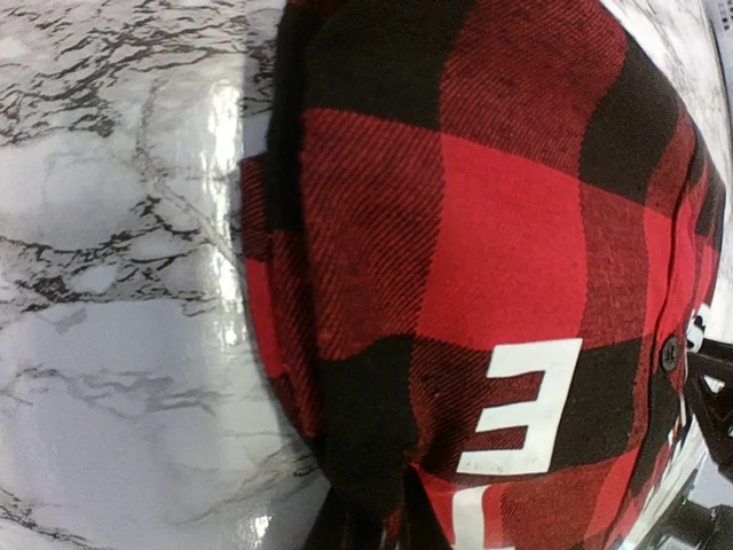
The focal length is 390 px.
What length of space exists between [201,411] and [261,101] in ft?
0.222

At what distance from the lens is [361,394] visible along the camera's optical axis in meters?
0.083

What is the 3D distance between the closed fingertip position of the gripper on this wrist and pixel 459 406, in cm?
3.0

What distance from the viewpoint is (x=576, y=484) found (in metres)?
0.134

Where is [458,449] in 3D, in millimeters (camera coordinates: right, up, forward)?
(24, -48, 102)

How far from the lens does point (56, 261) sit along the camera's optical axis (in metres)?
0.057

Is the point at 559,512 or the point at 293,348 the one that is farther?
the point at 559,512

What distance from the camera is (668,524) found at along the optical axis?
0.367 metres

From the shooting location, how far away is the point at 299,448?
3.46 inches

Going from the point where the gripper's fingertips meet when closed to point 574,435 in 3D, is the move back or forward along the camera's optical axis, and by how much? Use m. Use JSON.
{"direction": "forward", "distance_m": 0.035}

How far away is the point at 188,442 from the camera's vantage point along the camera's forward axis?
74 millimetres

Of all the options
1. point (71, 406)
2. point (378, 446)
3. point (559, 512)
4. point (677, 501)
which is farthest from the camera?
point (677, 501)

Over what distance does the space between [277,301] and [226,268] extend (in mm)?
13

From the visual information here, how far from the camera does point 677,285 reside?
6.20 inches

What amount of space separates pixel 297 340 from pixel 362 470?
34mm

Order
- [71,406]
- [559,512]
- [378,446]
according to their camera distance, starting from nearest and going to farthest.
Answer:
[71,406] → [378,446] → [559,512]

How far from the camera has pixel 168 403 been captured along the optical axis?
0.072 m

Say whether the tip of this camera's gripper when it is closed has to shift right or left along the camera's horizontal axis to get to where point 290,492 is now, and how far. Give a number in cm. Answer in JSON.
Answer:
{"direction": "left", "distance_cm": 2.2}

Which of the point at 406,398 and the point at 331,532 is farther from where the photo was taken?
the point at 406,398

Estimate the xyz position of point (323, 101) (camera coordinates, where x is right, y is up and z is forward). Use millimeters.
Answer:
(-10, 36, 71)

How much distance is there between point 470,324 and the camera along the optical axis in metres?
0.096

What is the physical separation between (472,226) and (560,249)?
0.039 m

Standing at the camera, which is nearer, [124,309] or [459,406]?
[124,309]

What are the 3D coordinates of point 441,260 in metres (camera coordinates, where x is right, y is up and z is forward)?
(0.016, 0.005, 0.088)

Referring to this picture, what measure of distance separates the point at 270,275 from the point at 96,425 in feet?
0.168

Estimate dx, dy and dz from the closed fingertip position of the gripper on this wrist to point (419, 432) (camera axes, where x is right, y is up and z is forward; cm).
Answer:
(1.1, 1.5, 0.1)

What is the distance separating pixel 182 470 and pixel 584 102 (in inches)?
6.22
